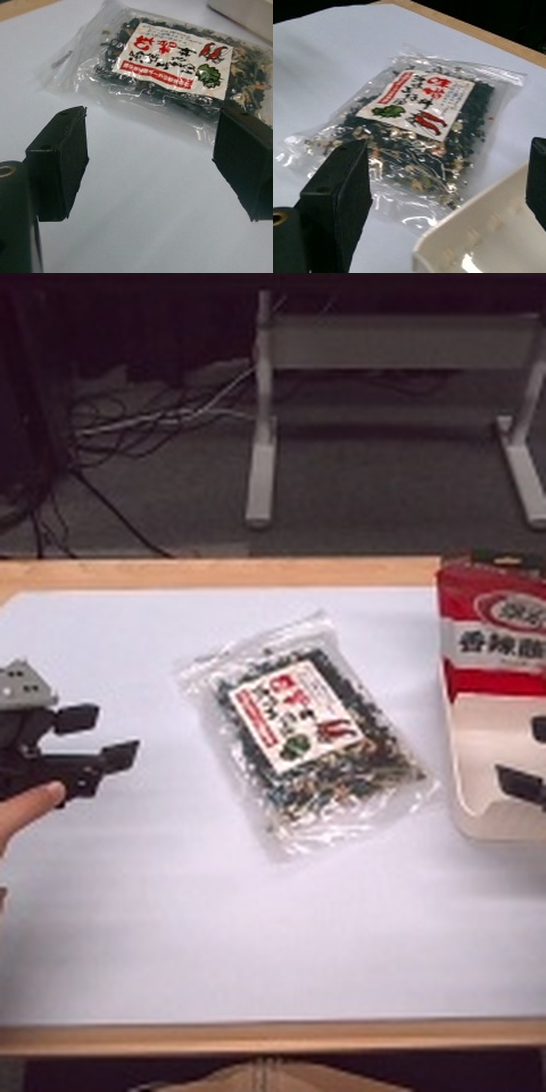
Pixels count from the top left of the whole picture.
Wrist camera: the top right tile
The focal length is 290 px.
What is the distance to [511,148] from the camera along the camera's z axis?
0.308 metres

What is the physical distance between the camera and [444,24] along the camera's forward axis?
0.567m

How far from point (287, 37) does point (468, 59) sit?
32.1 cm

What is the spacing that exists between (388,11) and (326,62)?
0.223 m

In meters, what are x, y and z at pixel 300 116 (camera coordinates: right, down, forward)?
(-0.132, -0.025, 0.362)

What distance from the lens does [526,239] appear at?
0.229 metres

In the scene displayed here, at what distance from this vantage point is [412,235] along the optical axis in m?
0.241

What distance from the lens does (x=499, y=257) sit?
0.220 m

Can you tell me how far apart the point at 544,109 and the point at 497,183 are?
19.0 centimetres

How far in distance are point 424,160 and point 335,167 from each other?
0.638ft

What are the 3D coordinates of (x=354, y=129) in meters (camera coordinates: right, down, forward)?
(-0.057, -0.007, 0.307)

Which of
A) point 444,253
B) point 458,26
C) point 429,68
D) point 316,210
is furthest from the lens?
point 458,26

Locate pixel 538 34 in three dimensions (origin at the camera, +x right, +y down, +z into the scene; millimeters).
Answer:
(775, -613, 1715)

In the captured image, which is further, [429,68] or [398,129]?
[429,68]

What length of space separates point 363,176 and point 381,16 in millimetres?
556

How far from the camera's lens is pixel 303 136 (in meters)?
0.310

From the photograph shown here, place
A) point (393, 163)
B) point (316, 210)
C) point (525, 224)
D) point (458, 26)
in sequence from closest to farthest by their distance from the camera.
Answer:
point (316, 210) < point (525, 224) < point (393, 163) < point (458, 26)

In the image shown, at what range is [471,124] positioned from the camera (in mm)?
310

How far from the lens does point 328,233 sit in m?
0.070

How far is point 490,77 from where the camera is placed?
0.385 m

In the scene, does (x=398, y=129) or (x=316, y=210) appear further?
(x=398, y=129)

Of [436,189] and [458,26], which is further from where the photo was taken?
[458,26]

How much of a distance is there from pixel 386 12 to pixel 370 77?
24.7cm
